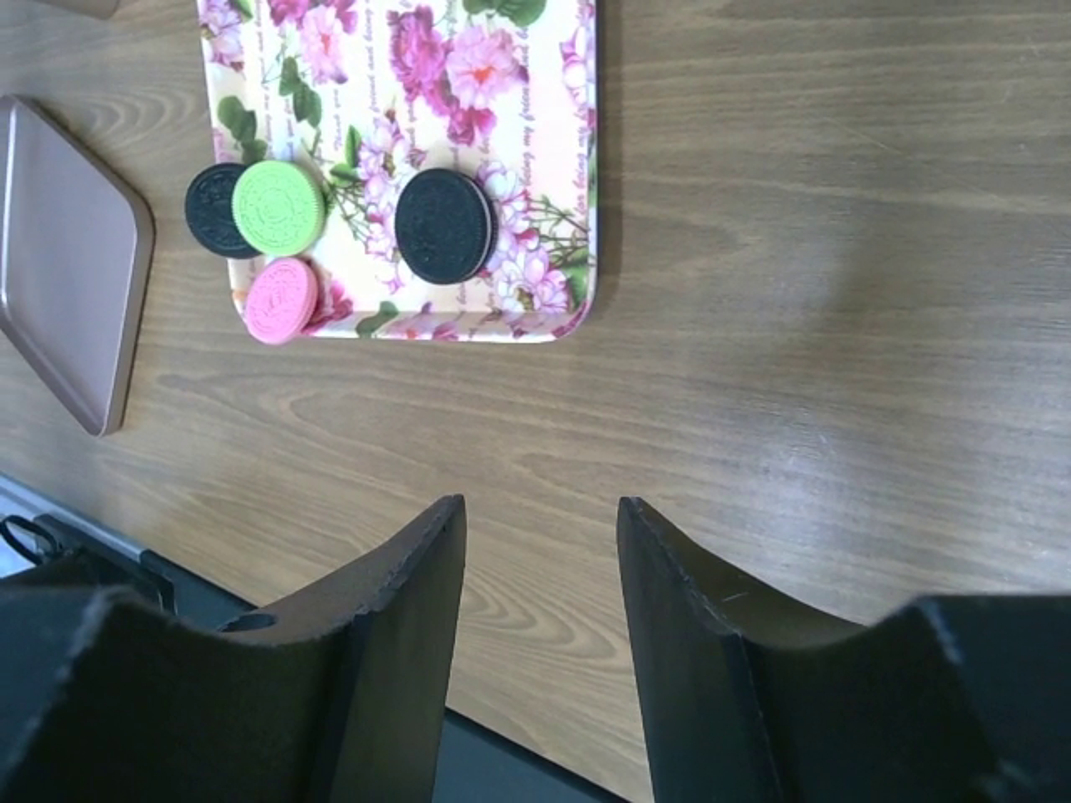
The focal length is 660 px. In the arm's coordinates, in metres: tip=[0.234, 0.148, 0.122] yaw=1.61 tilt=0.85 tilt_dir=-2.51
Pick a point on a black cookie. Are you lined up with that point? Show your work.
Black cookie: pixel (445, 225)
Going straight down, the gripper lands at: (699, 397)
Offset right in the image ≈ -0.102 m
Offset up in the image ≈ 0.064 m
Image right, in the arm's axes = (cos(yaw), sin(yaw)) = (cos(1.61), sin(1.61)) = (-0.039, 0.999)
Image up, in the arm's axes = (-sin(yaw), cos(yaw)) = (-0.999, -0.039)
Move = offset right * image right + offset up * image up = -0.102 * (-0.039, 0.999) + 0.064 * (-0.999, -0.039) = (-0.060, -0.104) m
Target = tip + move = (0.234, 0.148) + (-0.060, -0.104) = (0.174, 0.044) m
Length of the move = sqrt((-0.060)^2 + (-0.104)^2) = 0.120 m
Lined up (within 0.02 m)? 0.120 >= 0.02, so no
